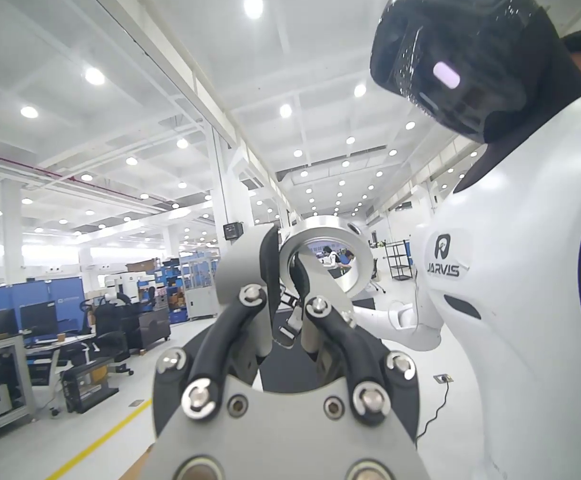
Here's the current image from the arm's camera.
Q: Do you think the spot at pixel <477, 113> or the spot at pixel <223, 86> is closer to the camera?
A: The spot at pixel <477, 113>
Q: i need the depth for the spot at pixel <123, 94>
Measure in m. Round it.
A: Around 3.7 metres
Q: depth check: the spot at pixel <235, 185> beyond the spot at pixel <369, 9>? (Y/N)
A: Y
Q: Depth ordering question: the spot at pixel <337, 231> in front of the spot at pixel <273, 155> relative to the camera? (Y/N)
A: Y
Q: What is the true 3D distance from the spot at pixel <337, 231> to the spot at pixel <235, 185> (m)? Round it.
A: Around 6.6 metres
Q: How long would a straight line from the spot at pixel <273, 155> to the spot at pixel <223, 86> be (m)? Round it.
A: Around 2.7 metres
